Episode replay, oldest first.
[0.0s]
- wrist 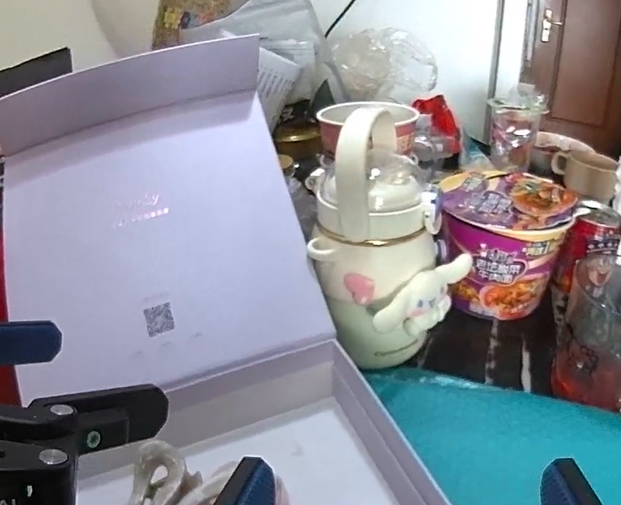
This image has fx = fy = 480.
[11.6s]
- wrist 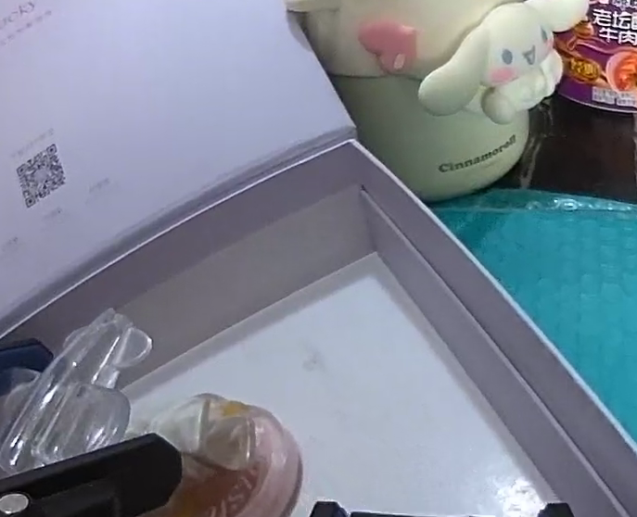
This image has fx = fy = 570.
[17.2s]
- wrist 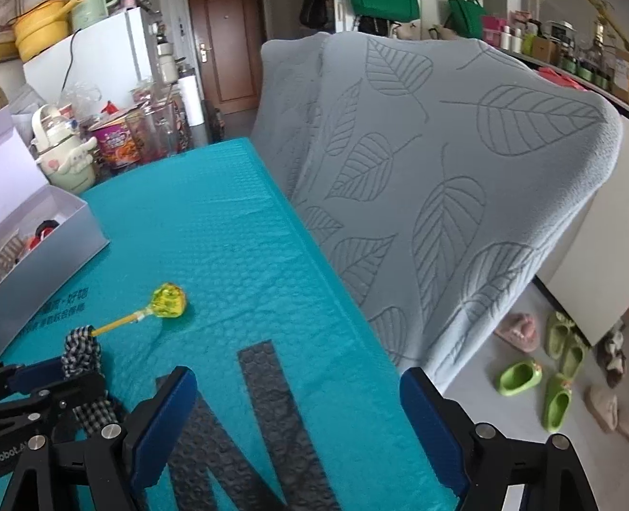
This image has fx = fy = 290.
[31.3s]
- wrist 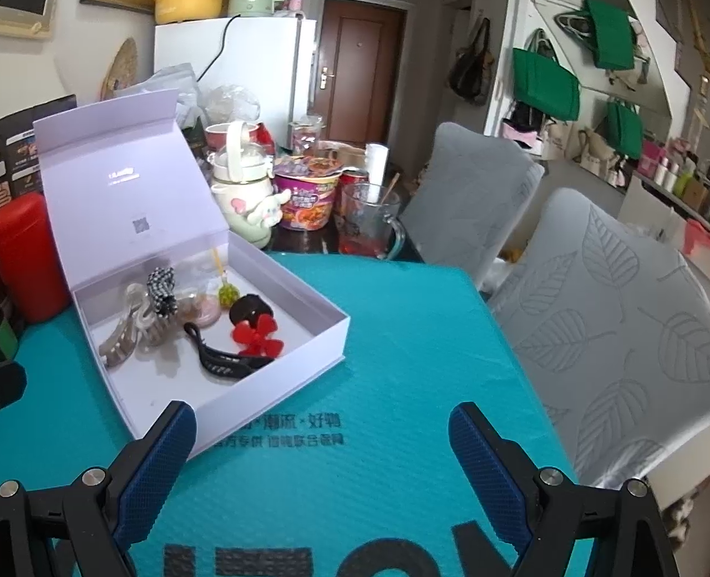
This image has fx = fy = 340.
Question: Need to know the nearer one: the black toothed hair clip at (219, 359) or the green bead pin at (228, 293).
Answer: The black toothed hair clip.

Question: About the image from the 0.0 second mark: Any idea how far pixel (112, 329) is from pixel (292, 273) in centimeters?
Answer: 12.7 centimetres.

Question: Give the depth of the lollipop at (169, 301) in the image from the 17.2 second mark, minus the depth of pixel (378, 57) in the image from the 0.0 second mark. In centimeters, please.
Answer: -42.1 centimetres.

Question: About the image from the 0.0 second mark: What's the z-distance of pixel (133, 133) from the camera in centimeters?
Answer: 35.9 centimetres.

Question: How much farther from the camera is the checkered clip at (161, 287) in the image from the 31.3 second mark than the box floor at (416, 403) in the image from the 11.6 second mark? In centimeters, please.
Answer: 11.8 centimetres.

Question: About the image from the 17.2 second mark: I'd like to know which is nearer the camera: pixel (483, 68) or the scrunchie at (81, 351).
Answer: The scrunchie at (81, 351).

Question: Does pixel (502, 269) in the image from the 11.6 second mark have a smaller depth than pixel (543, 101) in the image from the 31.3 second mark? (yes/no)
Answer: Yes.

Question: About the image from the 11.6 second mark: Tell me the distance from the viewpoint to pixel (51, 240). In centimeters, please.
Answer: 19.4 centimetres.

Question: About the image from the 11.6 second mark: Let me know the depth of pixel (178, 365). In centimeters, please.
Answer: 22.3 centimetres.

